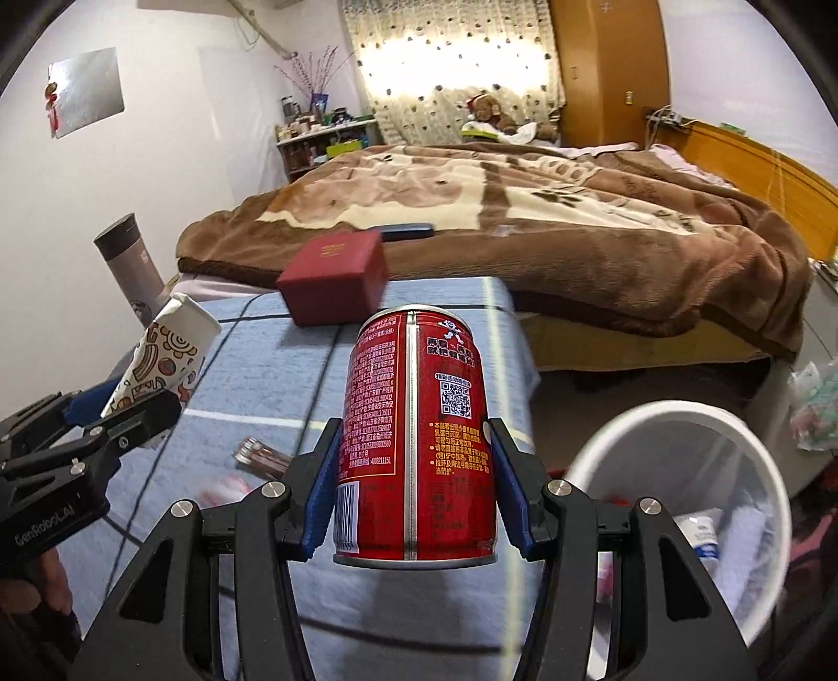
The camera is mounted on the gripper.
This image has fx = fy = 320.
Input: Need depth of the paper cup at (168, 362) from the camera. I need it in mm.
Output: 122 mm.
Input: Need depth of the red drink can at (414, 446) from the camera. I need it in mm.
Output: 81 mm.
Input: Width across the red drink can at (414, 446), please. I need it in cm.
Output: 4.3 cm.
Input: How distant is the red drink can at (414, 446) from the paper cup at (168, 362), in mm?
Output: 124 mm.
